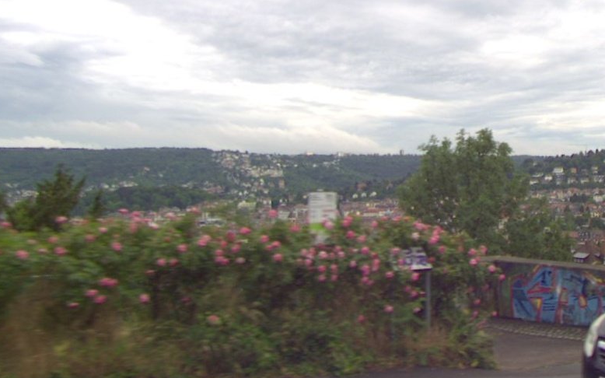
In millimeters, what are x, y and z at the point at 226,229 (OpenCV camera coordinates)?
(-675, 358, 7286)

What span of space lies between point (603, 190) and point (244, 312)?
11.5 meters

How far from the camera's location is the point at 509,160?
88.4 ft

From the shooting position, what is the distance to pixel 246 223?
7239 millimetres

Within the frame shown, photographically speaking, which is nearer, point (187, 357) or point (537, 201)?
point (187, 357)

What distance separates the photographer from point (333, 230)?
24.9ft

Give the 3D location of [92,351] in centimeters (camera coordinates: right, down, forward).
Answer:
(-160, 122, 624)

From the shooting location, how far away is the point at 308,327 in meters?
7.06

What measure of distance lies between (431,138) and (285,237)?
20541 millimetres

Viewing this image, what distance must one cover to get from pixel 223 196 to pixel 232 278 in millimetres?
821

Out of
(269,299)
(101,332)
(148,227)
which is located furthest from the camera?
(269,299)

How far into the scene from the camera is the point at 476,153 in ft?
93.6

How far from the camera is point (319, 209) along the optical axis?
7.65m

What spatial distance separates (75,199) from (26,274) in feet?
56.1

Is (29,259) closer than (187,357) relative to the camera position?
Yes

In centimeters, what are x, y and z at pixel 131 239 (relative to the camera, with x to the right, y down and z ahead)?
(-141, 42, 681)

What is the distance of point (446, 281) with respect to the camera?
8540 millimetres

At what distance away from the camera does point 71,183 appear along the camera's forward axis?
72.1 ft

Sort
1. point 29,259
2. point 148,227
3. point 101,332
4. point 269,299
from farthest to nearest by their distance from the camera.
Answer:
1. point 269,299
2. point 148,227
3. point 101,332
4. point 29,259

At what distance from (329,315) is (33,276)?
273 cm

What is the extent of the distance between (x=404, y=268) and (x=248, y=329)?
1.66 m

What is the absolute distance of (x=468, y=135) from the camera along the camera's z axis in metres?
26.7

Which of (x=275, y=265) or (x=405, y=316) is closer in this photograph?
(x=275, y=265)
